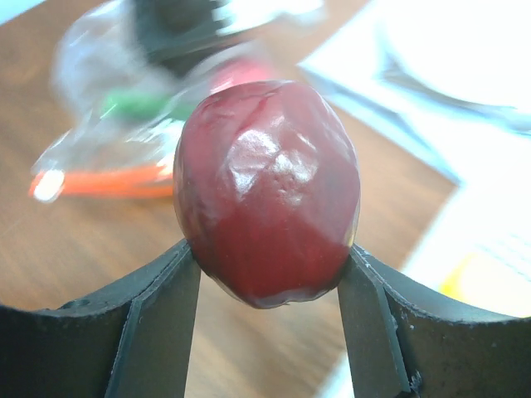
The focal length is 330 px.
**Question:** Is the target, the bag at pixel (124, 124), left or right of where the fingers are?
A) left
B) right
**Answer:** A) left

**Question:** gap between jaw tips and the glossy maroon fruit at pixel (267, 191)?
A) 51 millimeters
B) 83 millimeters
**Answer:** A) 51 millimeters

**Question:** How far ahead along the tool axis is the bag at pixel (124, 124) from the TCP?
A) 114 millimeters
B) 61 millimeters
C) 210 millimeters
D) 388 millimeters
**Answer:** C) 210 millimeters

